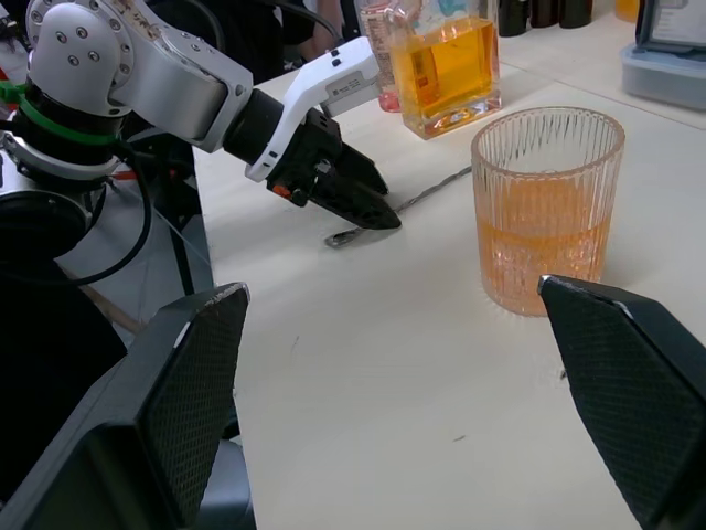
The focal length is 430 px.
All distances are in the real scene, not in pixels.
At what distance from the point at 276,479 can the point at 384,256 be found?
159 millimetres

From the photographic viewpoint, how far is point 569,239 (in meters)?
0.21

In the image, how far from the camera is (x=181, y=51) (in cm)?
25.3

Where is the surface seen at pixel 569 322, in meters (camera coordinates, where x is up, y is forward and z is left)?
(-0.013, 0.091, -0.046)

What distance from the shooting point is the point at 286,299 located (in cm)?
30.0

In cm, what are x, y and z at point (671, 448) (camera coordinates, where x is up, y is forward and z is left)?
(-2.7, 6.3, -4.7)

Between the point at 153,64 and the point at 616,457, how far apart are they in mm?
278

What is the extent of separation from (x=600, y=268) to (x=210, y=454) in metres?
0.23

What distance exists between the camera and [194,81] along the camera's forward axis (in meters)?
0.26

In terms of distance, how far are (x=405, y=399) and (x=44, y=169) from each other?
261 mm

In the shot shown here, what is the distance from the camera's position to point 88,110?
0.846 feet

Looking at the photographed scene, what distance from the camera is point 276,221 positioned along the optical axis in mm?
376

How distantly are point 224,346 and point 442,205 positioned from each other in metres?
0.28

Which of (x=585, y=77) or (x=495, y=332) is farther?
(x=585, y=77)

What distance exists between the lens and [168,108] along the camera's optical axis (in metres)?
0.26

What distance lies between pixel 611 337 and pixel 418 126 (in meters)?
0.38

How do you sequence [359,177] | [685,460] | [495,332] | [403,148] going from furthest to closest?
1. [403,148]
2. [359,177]
3. [495,332]
4. [685,460]

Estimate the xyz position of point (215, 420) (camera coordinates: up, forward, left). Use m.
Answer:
(-0.029, 0.079, 0.025)

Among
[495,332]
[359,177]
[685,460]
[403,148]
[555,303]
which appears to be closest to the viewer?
[685,460]

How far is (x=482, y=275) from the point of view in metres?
0.27

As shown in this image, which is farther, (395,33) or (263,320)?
(395,33)

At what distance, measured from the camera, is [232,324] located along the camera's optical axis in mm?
89

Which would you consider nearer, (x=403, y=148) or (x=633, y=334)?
(x=633, y=334)
